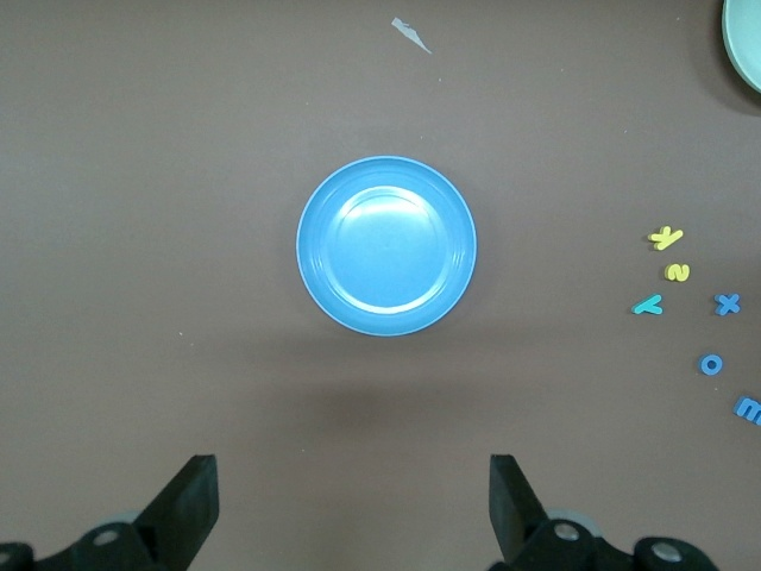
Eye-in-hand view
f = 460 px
Set the gripper width for the blue plate seen at (387, 231): how wide is it?
A) 19.7 centimeters
B) 9.7 centimeters
Answer: A) 19.7 centimeters
Give an estimate of the distance between the blue plate seen at (387, 231) and the small white scrap seen at (410, 35).
A) 12.8 centimeters
B) 21.6 centimeters
Answer: B) 21.6 centimeters
